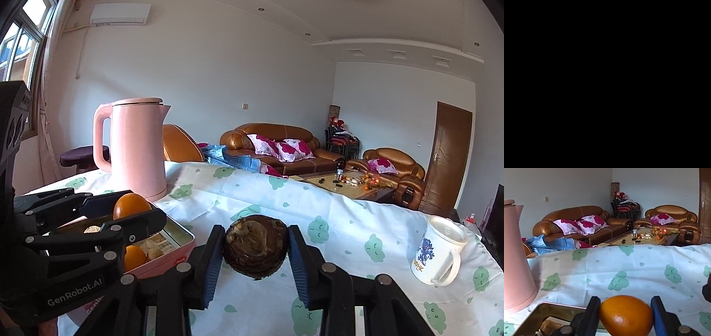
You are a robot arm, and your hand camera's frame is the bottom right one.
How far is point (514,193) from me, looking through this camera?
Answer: 81.5 inches
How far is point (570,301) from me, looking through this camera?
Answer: 12.1 inches
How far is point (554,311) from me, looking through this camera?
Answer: 9.6 inches
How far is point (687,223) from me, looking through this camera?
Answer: 122.9 inches
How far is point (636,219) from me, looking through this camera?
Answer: 163.9 inches
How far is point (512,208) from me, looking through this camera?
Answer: 10.4 inches
